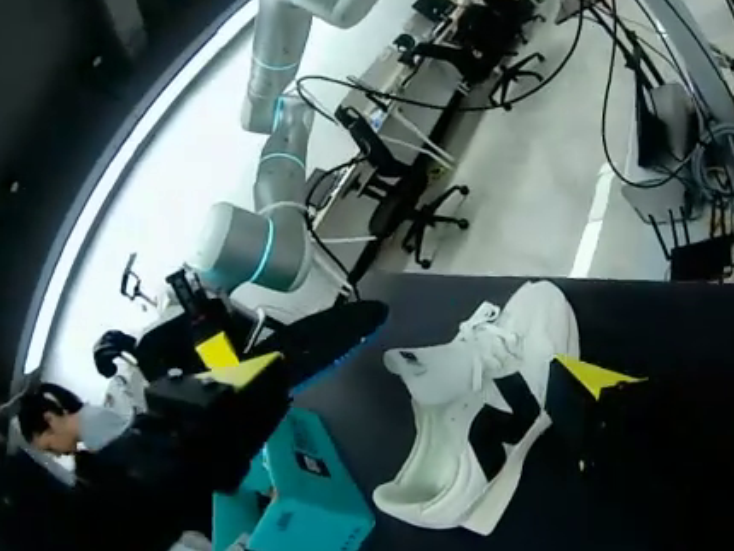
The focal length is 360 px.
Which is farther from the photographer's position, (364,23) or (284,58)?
(364,23)

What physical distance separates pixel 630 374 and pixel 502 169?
222.9 centimetres

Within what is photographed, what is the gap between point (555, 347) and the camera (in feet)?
1.014

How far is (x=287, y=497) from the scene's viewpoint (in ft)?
1.285

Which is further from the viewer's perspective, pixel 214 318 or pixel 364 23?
pixel 364 23

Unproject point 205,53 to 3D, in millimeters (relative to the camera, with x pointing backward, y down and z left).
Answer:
(-2516, -1887, 1508)

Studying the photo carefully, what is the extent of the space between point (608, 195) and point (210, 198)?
2.979m

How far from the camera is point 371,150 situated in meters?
2.272

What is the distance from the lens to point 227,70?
286.7cm

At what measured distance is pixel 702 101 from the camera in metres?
0.521

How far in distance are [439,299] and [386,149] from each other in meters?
1.834

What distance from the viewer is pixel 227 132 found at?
2936 millimetres

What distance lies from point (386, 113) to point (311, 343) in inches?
116.27

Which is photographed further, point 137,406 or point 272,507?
point 137,406

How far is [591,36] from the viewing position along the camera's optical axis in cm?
187.8

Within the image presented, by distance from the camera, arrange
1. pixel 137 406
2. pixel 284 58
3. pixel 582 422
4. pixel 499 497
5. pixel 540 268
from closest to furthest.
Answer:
pixel 582 422
pixel 499 497
pixel 284 58
pixel 540 268
pixel 137 406

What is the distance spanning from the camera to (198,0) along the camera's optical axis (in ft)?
7.949

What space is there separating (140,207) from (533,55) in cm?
367.4

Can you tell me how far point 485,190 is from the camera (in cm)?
229.0

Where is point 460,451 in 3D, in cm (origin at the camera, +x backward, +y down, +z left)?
(-28.3, 15.7, -7.6)

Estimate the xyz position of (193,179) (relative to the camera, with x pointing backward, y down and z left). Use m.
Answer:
(-2.885, -0.804, 1.577)

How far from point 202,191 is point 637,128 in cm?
314.6

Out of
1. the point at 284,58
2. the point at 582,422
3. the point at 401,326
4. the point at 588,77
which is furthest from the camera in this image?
the point at 588,77
